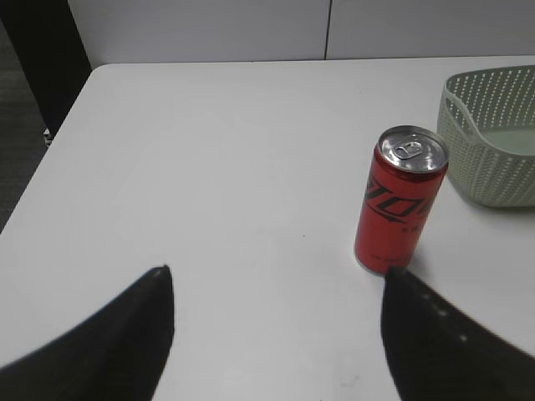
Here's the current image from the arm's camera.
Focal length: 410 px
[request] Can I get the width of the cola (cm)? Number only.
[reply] 5.5
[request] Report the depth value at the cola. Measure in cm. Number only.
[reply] 33.1
